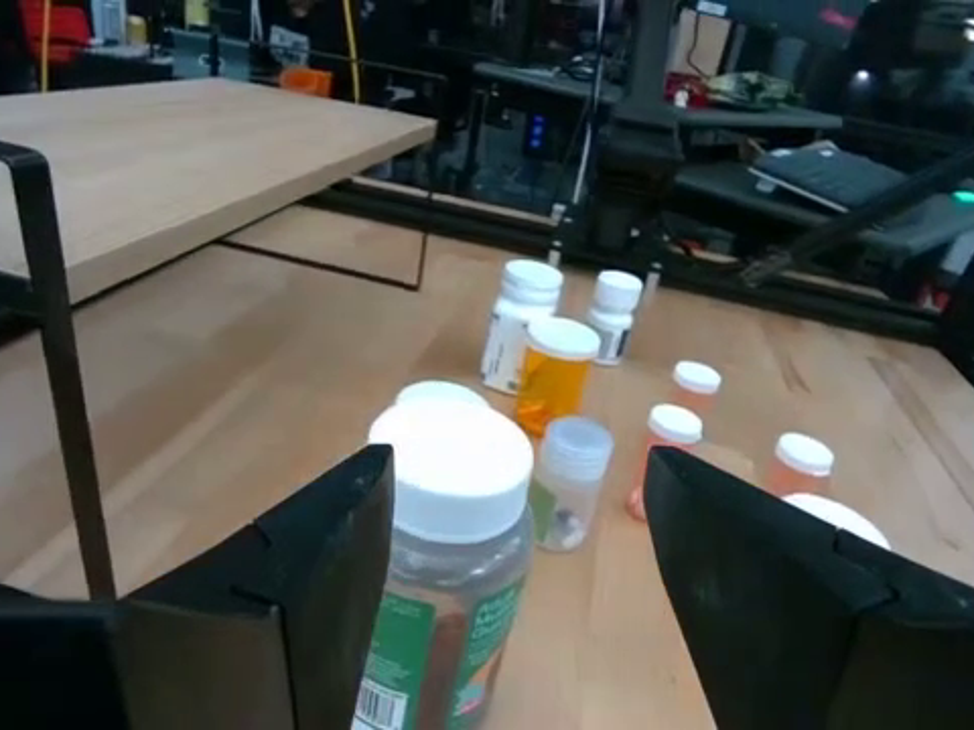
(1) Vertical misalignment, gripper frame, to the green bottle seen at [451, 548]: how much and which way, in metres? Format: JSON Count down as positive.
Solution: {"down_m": 0.054}
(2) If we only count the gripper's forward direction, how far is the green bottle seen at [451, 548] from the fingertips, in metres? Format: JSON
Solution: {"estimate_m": 0.059}
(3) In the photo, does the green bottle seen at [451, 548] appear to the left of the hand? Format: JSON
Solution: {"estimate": true}
